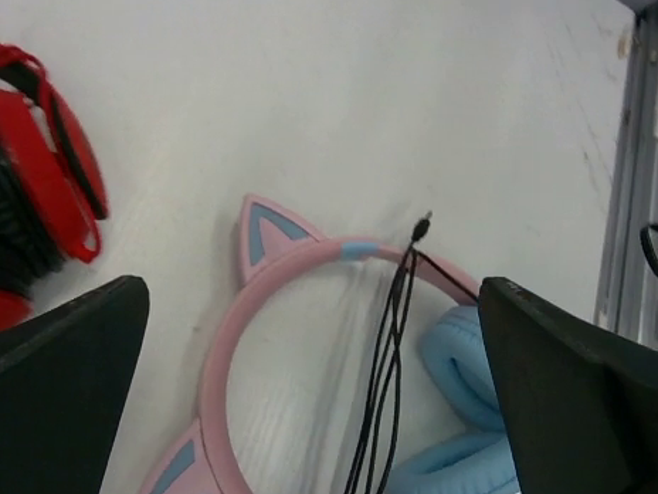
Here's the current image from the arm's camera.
How far are pixel 246,383 and pixel 638,13 from each other? (in centimetres) Format: JSON -> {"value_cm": 55.8}
I wonder if pixel 246,383 is further away from the camera than pixel 511,375. Format: JSON -> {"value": true}
Which lies at the greater depth: pixel 617,205 or pixel 224,462? Format: JSON -> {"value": "pixel 617,205"}
What is the range offset of pixel 638,13 behind pixel 491,64? (in centimetres) Format: JSON -> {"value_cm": 12.4}
